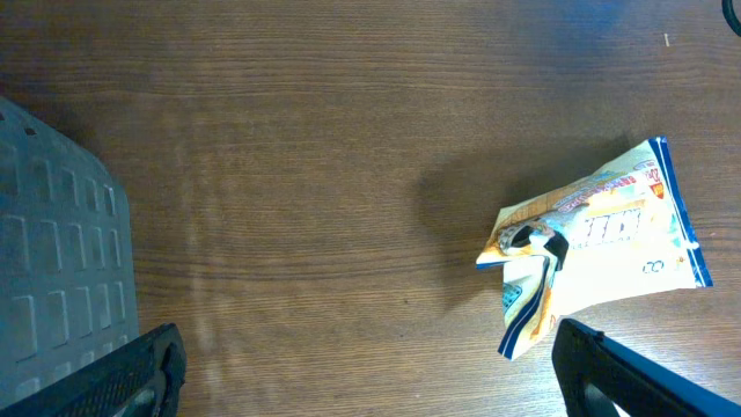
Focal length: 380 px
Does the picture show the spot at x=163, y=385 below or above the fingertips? below
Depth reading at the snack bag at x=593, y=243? 29.5 cm
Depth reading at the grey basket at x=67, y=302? 21.3 cm
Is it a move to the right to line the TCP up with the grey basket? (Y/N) N
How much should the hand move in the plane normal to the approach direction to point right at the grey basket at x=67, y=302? left 17.3 cm; down 6.9 cm
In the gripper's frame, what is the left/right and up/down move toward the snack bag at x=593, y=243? right 17.5 cm; down 8.2 cm
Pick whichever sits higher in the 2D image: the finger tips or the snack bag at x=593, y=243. the snack bag at x=593, y=243
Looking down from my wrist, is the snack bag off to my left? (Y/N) N
